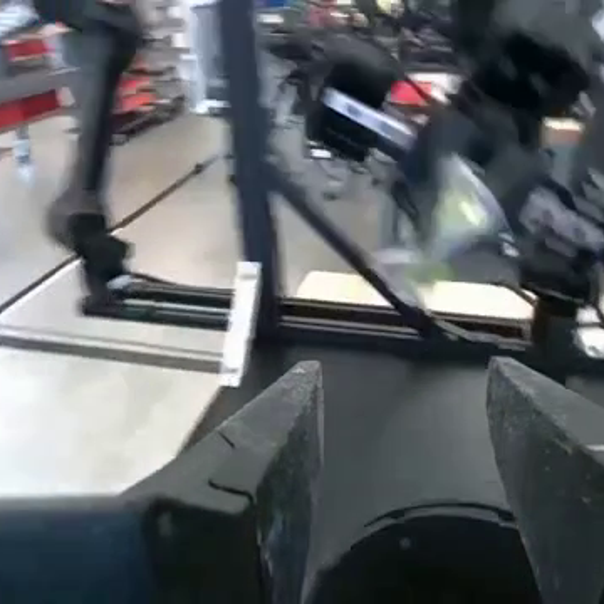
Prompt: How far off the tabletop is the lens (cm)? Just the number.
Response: 42.2

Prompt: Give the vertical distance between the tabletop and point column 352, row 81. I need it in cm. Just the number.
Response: 35.8

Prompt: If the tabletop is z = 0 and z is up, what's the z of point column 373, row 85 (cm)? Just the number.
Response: 35.6

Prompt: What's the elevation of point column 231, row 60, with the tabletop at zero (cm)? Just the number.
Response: 32.3

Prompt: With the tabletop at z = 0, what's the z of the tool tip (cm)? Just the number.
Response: 34.6

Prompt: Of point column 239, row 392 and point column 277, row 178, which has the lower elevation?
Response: point column 239, row 392

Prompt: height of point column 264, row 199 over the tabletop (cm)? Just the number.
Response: 17.7

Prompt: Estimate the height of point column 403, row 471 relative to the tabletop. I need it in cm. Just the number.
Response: 0.0

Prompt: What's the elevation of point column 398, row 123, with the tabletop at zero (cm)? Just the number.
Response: 33.7

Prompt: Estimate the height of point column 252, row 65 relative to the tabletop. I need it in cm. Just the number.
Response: 31.9

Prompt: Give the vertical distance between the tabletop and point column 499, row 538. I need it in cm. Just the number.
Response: 12.5

